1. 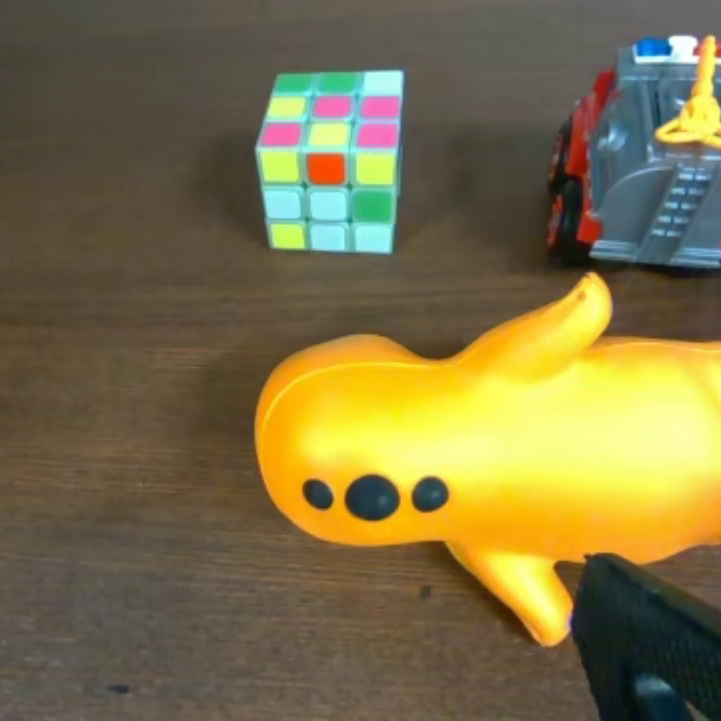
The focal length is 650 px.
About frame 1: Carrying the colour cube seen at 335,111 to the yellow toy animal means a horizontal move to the right in the frame.
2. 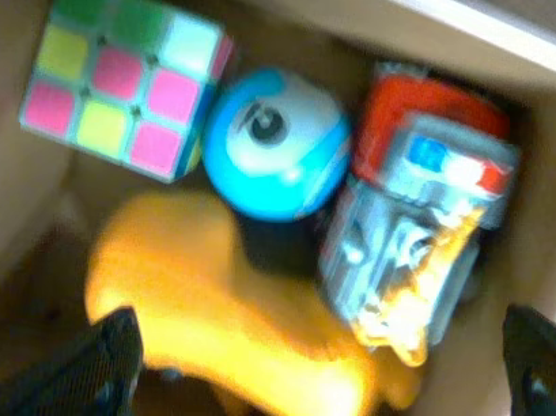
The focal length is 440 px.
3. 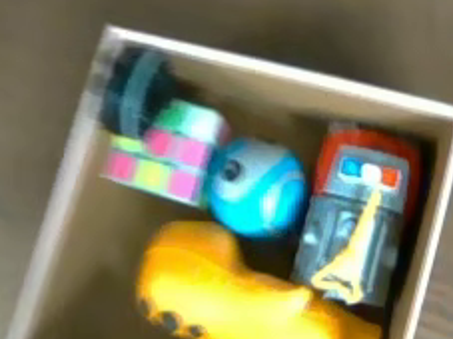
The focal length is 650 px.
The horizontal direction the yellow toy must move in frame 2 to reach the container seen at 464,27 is right.
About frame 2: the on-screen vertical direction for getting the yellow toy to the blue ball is up
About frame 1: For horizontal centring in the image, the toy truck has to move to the left.
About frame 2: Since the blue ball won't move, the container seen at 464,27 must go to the left in the image to meet it.
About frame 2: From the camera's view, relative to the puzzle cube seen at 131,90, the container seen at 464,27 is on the right.
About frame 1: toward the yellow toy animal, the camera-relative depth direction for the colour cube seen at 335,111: closer
